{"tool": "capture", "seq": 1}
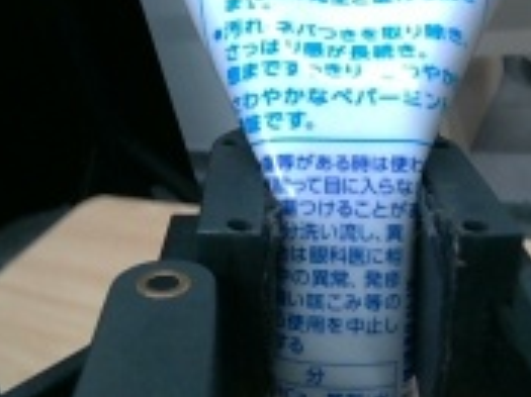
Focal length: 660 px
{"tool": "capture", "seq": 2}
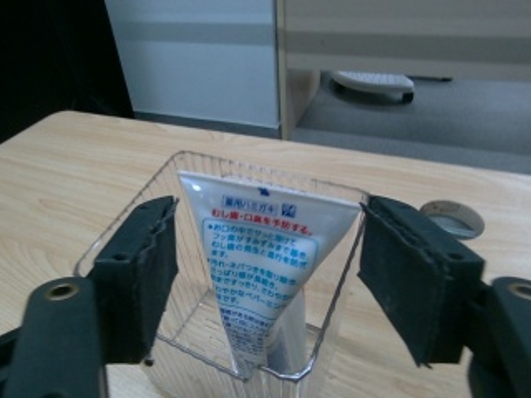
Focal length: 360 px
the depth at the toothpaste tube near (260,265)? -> It's roughly 12.6 cm from the lens.
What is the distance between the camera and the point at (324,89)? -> The point at (324,89) sits about 193.3 cm away.
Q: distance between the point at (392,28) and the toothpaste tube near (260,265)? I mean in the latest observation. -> Just about 125.0 cm.
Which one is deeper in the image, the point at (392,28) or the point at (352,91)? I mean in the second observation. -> It would be the point at (352,91).
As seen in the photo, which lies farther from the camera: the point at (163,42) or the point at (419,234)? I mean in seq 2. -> The point at (163,42).
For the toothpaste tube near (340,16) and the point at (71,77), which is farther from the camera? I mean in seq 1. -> The point at (71,77) is more distant.
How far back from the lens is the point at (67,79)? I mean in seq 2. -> 127.0 cm.
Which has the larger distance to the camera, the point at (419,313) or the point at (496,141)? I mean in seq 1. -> The point at (496,141), by depth.
